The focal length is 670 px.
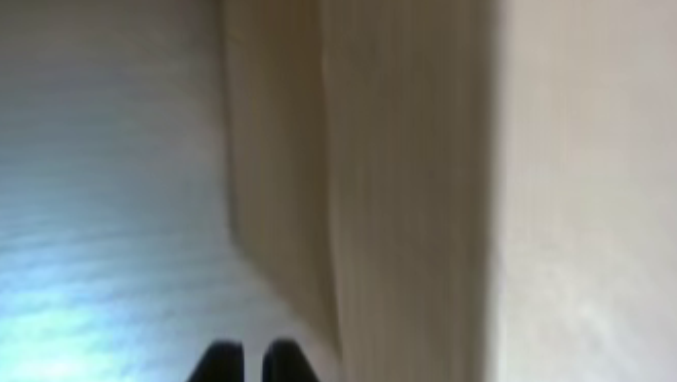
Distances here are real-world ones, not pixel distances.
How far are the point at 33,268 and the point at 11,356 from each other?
0.083 ft

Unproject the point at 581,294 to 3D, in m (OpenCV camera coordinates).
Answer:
(0.033, 0.014, 0.099)

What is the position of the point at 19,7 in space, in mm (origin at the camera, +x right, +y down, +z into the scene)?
(-73, -42, 142)

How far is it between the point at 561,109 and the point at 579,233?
1.8cm

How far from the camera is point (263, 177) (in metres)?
0.17

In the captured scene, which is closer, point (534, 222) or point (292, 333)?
point (534, 222)

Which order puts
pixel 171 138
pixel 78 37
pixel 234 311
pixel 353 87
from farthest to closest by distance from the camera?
pixel 234 311 > pixel 171 138 > pixel 78 37 > pixel 353 87

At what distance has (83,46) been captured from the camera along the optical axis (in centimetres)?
15.3

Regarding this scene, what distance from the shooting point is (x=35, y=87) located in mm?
150

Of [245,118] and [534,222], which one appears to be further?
[245,118]

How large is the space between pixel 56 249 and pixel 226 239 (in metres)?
0.05

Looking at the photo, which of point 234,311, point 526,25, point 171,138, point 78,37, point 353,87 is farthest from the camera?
point 234,311

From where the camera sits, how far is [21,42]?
0.476 ft

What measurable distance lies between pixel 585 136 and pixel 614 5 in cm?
1.7

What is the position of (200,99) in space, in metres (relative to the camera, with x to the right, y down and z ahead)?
(-0.037, -0.024, 0.173)

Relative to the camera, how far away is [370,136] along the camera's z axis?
10.1cm

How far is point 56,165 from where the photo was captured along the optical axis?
6.24 inches

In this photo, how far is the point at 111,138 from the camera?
164mm

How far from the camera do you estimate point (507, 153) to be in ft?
0.28

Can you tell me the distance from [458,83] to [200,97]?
103 millimetres

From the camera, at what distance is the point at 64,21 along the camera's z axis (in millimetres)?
148

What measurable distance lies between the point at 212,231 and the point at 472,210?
0.11 meters

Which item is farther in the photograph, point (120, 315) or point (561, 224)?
point (120, 315)
